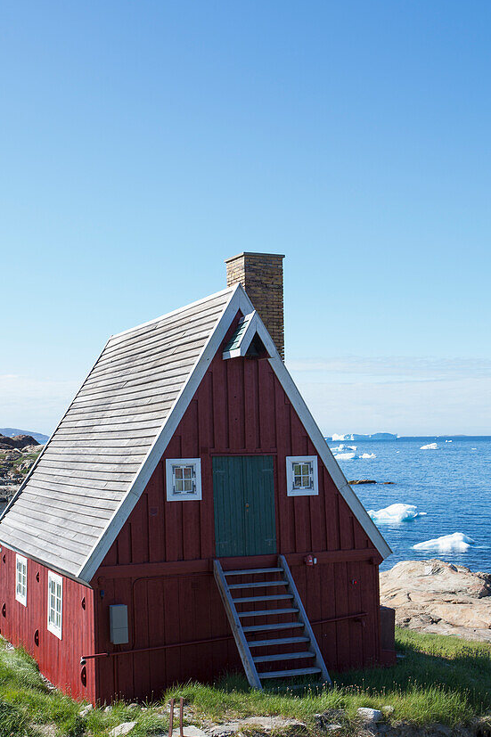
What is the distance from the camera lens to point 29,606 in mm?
17297

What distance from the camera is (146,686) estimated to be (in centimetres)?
1334

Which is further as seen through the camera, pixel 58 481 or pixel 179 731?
pixel 58 481

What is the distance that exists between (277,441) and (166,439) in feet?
8.44

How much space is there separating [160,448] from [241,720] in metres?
4.81

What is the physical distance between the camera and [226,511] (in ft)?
48.1

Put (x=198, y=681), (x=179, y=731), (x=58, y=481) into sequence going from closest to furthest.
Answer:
(x=179, y=731), (x=198, y=681), (x=58, y=481)

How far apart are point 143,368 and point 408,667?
847 cm

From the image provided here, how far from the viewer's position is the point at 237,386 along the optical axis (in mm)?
15061

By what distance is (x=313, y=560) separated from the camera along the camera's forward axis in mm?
15212

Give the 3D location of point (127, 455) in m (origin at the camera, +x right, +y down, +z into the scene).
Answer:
(-2.30, 1.71, 14.62)

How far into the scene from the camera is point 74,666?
14007mm

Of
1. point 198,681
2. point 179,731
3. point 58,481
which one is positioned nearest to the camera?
point 179,731

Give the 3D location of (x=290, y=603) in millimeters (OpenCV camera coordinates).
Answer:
(904, 4704, 15013)

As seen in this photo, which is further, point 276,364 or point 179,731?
point 276,364

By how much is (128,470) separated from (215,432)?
1.85 meters

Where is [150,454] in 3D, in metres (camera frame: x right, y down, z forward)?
(-1.74, 1.59, 13.69)

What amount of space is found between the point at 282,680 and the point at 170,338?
749cm

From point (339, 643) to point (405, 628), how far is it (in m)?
12.2

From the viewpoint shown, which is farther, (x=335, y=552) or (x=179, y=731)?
(x=335, y=552)

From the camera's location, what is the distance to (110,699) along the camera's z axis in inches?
509

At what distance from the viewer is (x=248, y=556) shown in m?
14.8

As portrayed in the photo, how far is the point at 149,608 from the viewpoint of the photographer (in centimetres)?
1353
